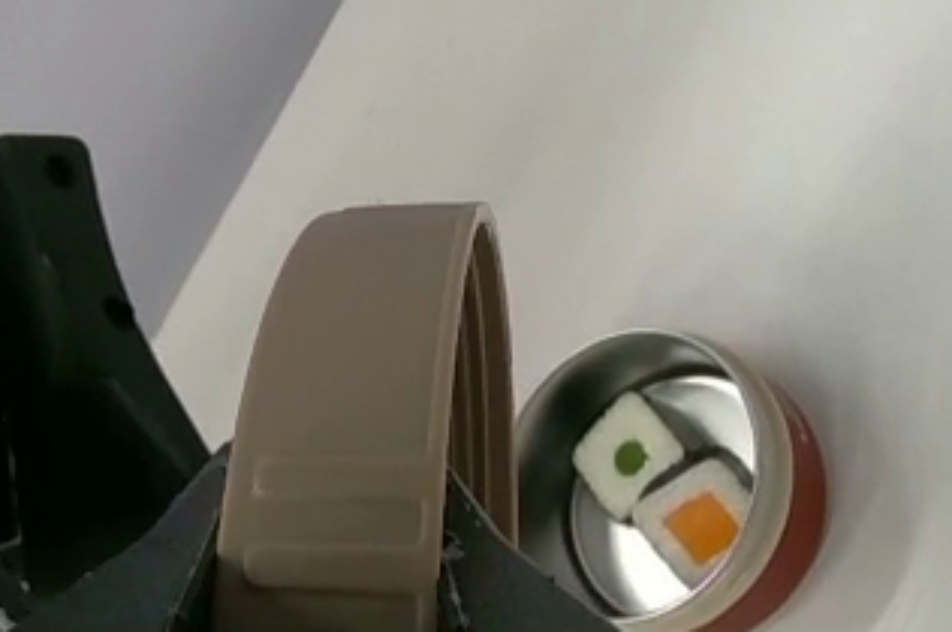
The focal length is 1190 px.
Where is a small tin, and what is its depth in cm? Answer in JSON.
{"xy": [721, 407], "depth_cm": 44.2}
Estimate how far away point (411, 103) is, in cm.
67.1
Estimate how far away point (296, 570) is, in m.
0.101
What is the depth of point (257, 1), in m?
0.799
